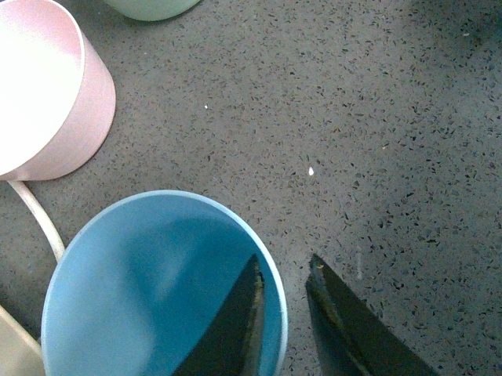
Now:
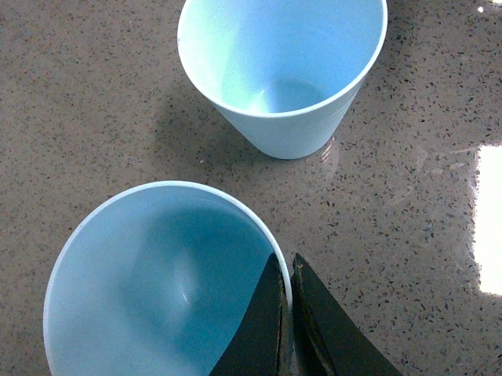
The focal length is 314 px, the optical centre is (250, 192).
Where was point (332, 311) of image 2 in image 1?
on the gripper
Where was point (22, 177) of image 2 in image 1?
[244, 14]
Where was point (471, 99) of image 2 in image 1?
out of view
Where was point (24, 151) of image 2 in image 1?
out of view
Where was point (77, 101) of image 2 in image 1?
out of view
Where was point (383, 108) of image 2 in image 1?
out of view
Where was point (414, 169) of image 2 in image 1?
out of view
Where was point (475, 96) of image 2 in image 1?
out of view
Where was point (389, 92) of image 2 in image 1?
out of view
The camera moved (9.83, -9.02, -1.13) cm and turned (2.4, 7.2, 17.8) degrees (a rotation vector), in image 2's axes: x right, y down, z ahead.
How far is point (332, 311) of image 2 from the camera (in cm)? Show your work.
In image 1: it moves with the camera, so can't triangulate
Depth by eye ≈ 7.3 cm
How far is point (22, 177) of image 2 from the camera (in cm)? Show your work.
In image 1: (244, 14)
Lens distortion: small
Corrected for the turn = (244, 14) rotated by (-2.4, -7.2, -17.8) degrees = (153, 44)
Shift in y = 44 - 177 = -133 px
Pixels from centre = 44 - 192 = -148 px
Depth = (focal length · move down - pixels from centre · move ahead) / shift = (314 · (-9.02) - (-148) · (-1.13)) / (-133) = (-2832.28 - 167.24) / (-133) = -2999.52 / (-133) = 22.6 cm
